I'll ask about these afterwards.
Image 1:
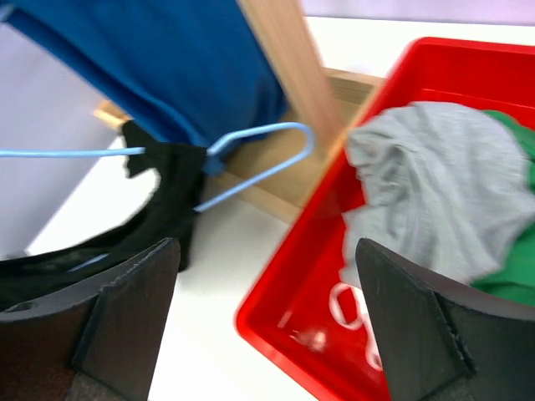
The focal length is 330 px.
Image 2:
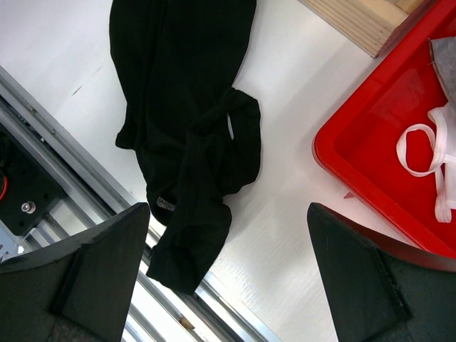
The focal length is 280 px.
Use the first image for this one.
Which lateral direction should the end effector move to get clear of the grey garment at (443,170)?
Left.
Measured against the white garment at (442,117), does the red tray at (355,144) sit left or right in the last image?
Left.
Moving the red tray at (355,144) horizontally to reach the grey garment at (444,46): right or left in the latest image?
Right.
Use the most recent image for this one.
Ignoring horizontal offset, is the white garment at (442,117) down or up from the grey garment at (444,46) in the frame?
Down.
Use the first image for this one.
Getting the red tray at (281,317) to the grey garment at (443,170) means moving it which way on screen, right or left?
Right.
